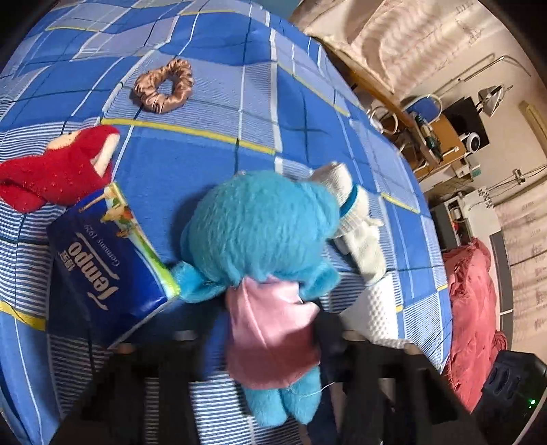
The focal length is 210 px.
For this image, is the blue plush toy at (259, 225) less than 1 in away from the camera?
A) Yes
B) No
B
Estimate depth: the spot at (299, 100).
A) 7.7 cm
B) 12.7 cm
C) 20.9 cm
C
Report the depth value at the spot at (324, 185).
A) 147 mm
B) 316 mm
A
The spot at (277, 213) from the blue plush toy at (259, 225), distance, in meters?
0.010 m
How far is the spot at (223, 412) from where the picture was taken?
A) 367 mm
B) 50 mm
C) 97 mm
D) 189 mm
C
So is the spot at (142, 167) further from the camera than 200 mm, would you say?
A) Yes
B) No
B
